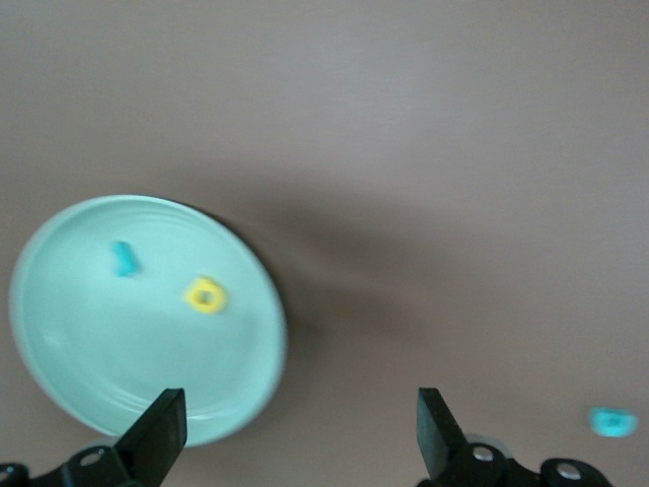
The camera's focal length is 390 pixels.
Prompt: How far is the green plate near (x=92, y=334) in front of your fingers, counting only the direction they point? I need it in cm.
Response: 14.5 centimetres

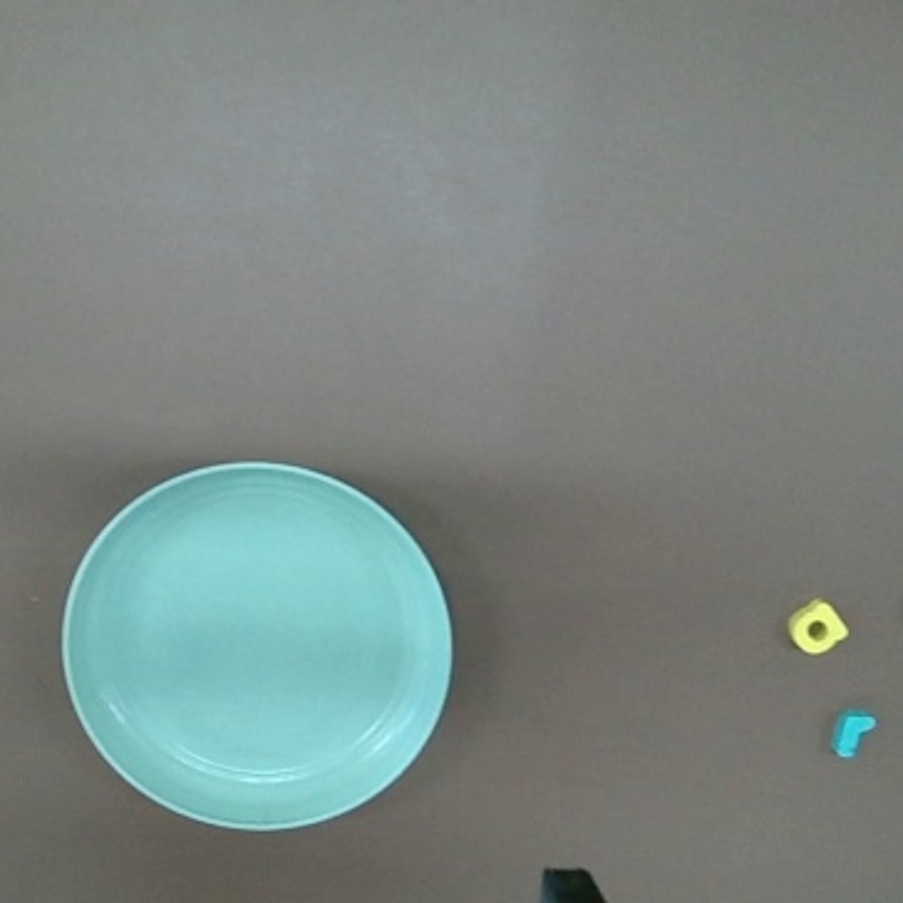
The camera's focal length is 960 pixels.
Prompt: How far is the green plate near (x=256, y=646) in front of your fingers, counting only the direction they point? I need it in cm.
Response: 34.5 centimetres

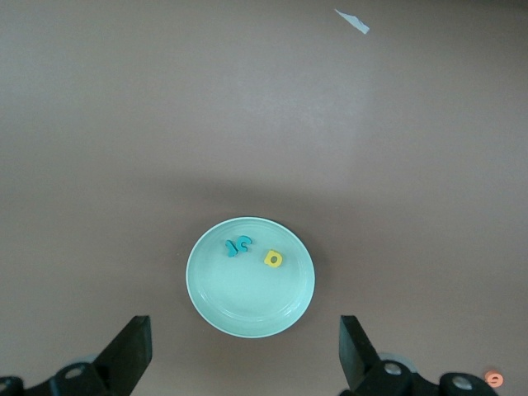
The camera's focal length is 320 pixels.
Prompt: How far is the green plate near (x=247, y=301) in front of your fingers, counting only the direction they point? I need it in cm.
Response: 34.3 centimetres

